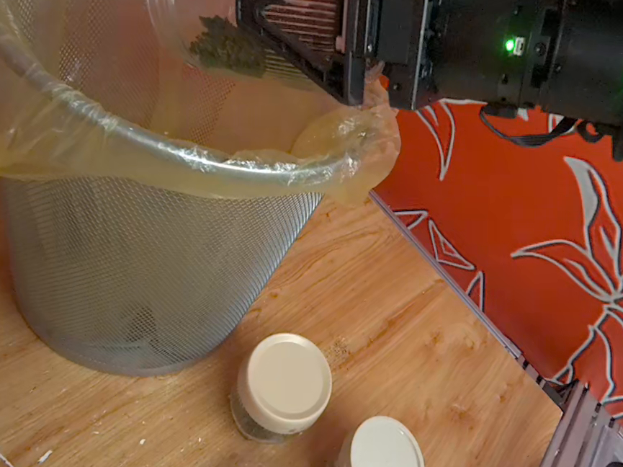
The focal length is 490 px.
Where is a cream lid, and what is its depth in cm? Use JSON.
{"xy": [284, 375], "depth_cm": 43.2}
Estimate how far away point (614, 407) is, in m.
0.77
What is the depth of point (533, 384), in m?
0.72
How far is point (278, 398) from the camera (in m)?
0.42
